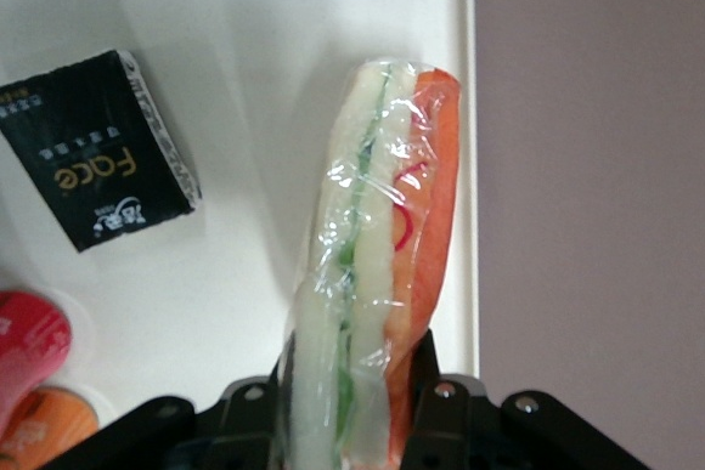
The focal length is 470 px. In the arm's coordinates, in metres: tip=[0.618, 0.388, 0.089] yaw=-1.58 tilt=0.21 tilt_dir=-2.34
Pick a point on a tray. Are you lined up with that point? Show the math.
Tray: pixel (247, 3)
Going straight down, the gripper lands at: (365, 349)
Gap right in the image ≈ -0.039 m
Gap up in the image ≈ 0.119 m
Image right, in the arm's axes = (cos(yaw), sin(yaw)) = (cos(-1.58), sin(-1.58)) = (-0.009, -1.000)
Image up, in the arm's axes = (-sin(yaw), cos(yaw)) = (1.000, -0.009)
Move = gap right × image right + gap up × image up = -0.039 × (-0.009, -1.000) + 0.119 × (1.000, -0.009) = (0.119, 0.038) m
Goal = tip + move = (0.618, 0.388) + (0.119, 0.038) = (0.737, 0.426) m
Distance to move = √(0.119² + 0.038²) = 0.125 m
Lined up (within 0.02 m)? 0.125 ≥ 0.02, so no
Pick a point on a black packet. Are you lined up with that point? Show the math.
Black packet: pixel (82, 124)
Going straight down, the gripper lands at: (365, 349)
Gap right in the image ≈ -0.104 m
Gap up in the image ≈ 0.071 m
Image right, in the arm's axes = (cos(yaw), sin(yaw)) = (cos(-1.58), sin(-1.58)) = (-0.009, -1.000)
Image up, in the arm's axes = (-sin(yaw), cos(yaw)) = (1.000, -0.009)
Move = gap right × image right + gap up × image up = -0.104 × (-0.009, -1.000) + 0.071 × (1.000, -0.009) = (0.072, 0.103) m
Goal = tip + move = (0.618, 0.388) + (0.072, 0.103) = (0.690, 0.491) m
Distance to move = √(0.072² + 0.103²) = 0.126 m
Lined up (within 0.02 m)? 0.126 ≥ 0.02, so no
